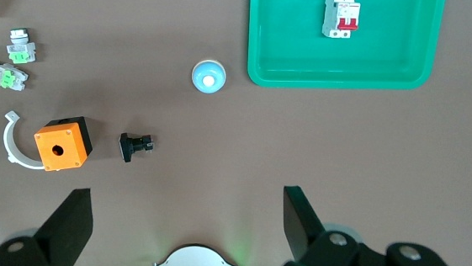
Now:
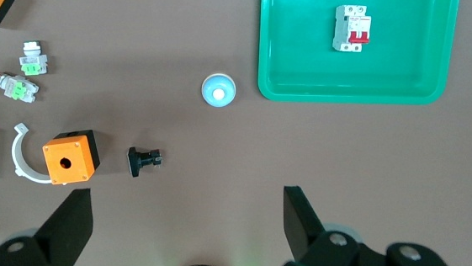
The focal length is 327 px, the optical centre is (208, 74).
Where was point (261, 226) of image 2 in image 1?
[251, 207]
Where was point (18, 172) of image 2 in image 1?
[10, 159]
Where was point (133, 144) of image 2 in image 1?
[125, 130]
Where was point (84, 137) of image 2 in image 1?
[76, 125]
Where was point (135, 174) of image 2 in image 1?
[127, 160]
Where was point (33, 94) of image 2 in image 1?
[22, 82]
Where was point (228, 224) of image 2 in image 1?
[219, 205]
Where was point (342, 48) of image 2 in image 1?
[331, 34]
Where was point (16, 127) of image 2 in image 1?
[7, 115]
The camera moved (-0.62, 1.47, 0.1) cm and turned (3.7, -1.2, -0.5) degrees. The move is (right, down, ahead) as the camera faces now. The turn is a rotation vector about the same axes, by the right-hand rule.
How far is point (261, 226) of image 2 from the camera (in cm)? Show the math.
Same point in image 1: (251, 207)
Lens distortion: small
Without the rotation = (251, 207) rotated by (-3.7, 1.2, 0.5) degrees = (258, 233)
Shift in y = 233 − 226 = 7 px, too small to triangulate
Estimated depth ≈ 67.6 cm
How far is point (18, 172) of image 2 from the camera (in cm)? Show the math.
Same point in image 1: (10, 159)
Lens distortion: small
Without the rotation = (10, 159) rotated by (-3.7, 1.2, 0.5) degrees = (15, 179)
Shift in y = 179 − 172 = 7 px, too small to triangulate
Estimated depth ≈ 65.5 cm
